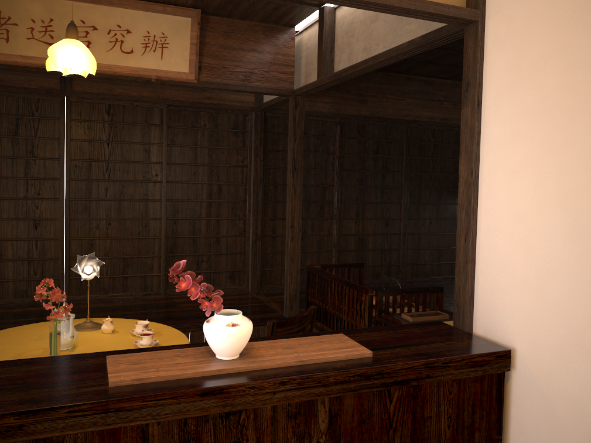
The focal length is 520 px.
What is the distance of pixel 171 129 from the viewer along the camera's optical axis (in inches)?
213

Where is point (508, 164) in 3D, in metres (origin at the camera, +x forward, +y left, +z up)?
(2.29, -0.94, 0.25)

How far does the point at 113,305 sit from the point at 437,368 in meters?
3.77

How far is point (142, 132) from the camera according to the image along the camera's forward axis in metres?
5.26

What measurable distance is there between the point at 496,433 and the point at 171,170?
4.10 m

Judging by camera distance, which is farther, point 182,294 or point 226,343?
point 182,294

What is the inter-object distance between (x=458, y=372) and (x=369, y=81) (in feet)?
15.1

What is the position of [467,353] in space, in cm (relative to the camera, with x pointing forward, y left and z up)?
(218, -71, -55)

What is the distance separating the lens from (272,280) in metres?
5.96

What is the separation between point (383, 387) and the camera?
2016 mm

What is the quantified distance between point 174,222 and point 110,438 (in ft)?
12.9

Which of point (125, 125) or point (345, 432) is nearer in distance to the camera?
point (345, 432)

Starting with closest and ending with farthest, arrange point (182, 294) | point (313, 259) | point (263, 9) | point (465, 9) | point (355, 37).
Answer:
1. point (465, 9)
2. point (355, 37)
3. point (263, 9)
4. point (182, 294)
5. point (313, 259)

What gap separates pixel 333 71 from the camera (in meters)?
4.05

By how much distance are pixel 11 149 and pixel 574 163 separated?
4706 millimetres

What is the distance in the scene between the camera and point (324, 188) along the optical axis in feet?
20.0

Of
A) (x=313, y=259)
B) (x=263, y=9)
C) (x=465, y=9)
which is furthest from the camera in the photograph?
(x=313, y=259)

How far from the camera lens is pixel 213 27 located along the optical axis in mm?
4273

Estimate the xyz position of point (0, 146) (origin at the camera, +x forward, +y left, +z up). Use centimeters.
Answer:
(480, 273, 70)

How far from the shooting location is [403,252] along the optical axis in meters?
6.52

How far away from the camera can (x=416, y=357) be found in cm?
211

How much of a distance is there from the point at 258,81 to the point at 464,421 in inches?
126

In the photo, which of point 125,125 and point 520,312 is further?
point 125,125
